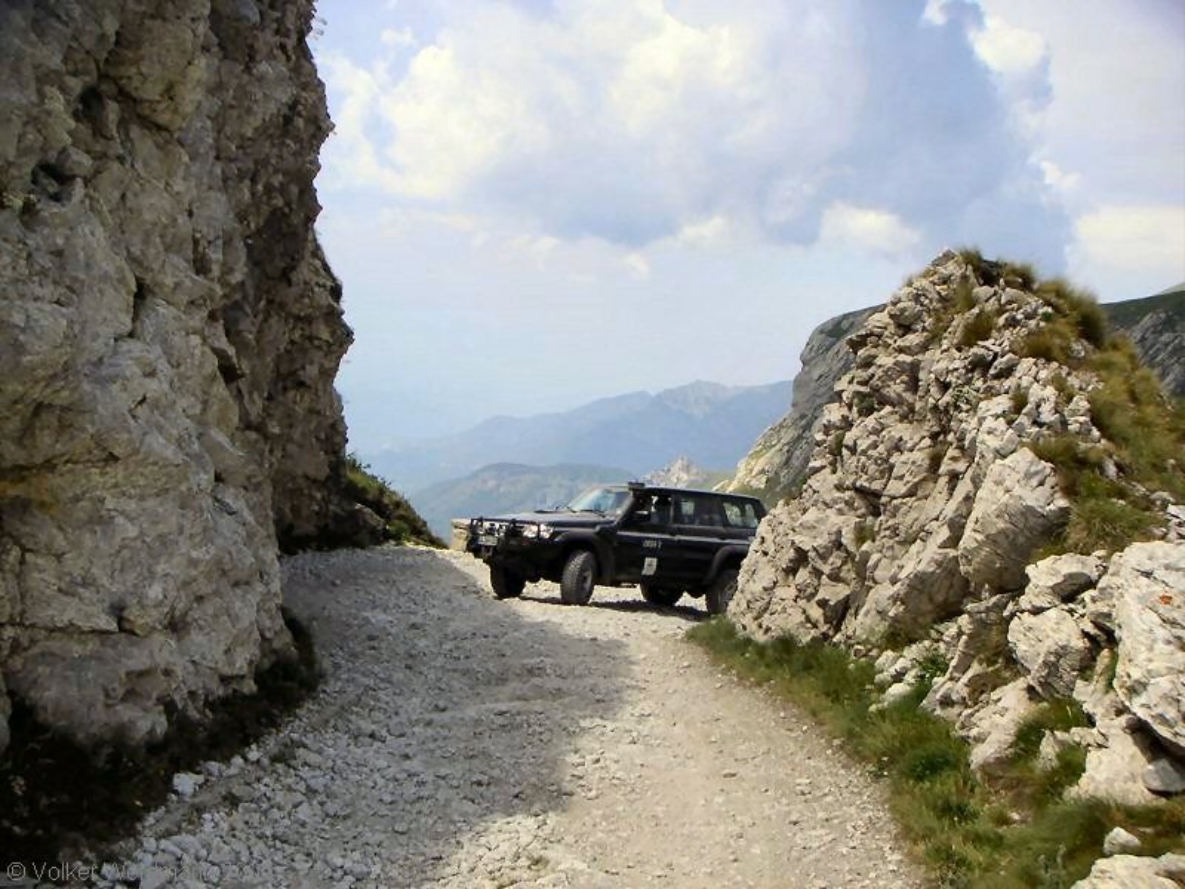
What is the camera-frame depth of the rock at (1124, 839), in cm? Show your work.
Edges: (1103, 842), (1141, 842)
True span parallel to the image plane ≈ 15.6 cm
Span in the image = 1141 − 1103 = 38 px
Focal length ≈ 1300 px
Depth = focal length × true span ÷ span in the image = 1300 × 15.6 ÷ 38 = 533.7 cm
